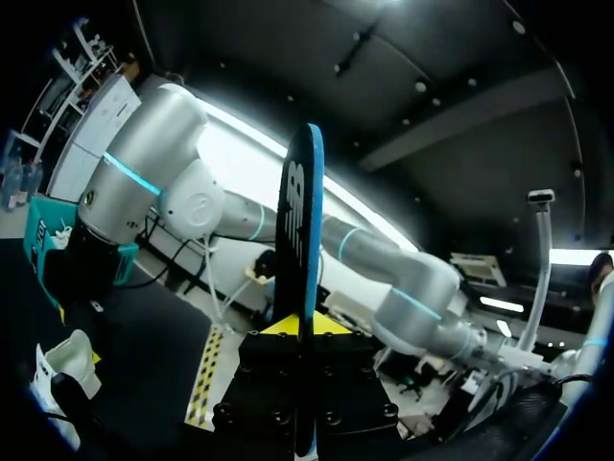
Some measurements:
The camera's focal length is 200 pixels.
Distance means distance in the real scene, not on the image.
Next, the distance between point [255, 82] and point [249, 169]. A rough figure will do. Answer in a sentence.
The segment joining point [255, 82] and point [249, 169] has a length of 1.5 meters.
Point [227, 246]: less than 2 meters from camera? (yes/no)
no
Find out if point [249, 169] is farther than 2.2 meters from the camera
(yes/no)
yes
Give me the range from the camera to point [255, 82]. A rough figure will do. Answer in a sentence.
In this image, the depth of point [255, 82] is roughly 2.5 meters.
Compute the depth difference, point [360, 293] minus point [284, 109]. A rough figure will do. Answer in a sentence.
The range offset of point [360, 293] beyond point [284, 109] is 0.7 meters.
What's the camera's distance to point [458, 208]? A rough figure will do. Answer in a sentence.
The depth of point [458, 208] is 2.8 meters.
